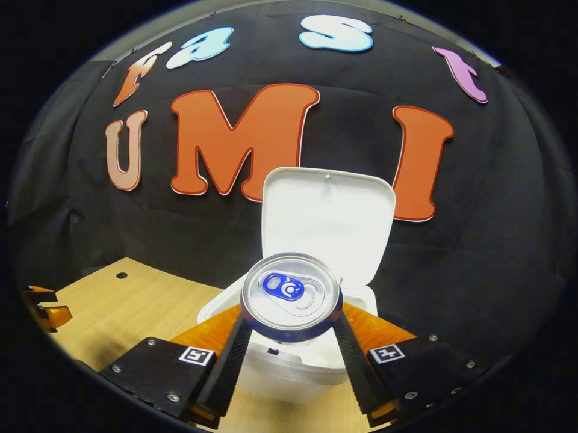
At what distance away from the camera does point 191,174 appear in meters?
0.416

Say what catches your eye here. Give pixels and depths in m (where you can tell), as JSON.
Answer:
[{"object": "bin", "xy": [287, 367]}, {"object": "can", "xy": [291, 296], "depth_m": 0.099}, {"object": "bench", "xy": [142, 306], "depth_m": 0.411}]

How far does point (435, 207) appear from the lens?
37.2 cm

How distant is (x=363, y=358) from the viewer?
6.3 centimetres

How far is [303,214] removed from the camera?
0.278m

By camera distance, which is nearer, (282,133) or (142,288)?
(282,133)

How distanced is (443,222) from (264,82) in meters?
0.570

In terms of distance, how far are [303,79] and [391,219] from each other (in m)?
0.358

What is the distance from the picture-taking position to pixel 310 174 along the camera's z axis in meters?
0.256

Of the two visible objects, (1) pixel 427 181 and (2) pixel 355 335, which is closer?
(2) pixel 355 335

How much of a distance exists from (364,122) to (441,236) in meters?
0.379

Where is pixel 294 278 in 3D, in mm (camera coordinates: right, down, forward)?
(3, 41, 108)

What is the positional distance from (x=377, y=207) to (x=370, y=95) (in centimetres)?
28.9

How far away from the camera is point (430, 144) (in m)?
0.317

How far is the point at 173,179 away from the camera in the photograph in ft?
1.408

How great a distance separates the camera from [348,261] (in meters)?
0.270

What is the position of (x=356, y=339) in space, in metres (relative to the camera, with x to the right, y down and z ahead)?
(0.038, 0.078, 0.083)

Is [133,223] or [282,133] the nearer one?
[282,133]
